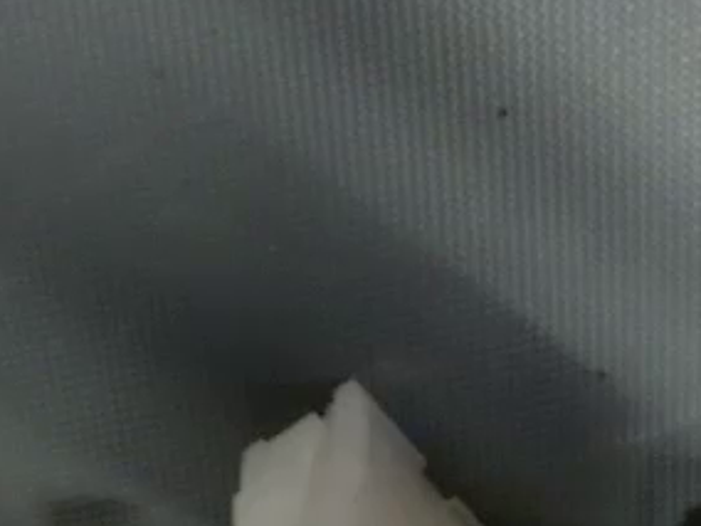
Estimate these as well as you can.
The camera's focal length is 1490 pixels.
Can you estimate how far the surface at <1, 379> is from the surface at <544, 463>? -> approximately 0.043 m
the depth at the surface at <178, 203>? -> approximately 0.110 m
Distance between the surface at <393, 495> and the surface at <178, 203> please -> approximately 0.027 m
